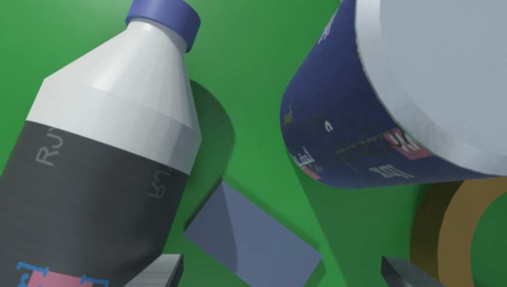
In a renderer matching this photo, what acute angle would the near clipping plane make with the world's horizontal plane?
About 11°
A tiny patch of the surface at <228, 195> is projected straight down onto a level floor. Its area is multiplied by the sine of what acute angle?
About 90°
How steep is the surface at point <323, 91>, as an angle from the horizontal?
About 90°
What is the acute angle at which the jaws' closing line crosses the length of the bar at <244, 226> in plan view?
About 36°
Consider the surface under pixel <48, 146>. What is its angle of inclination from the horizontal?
About 21°
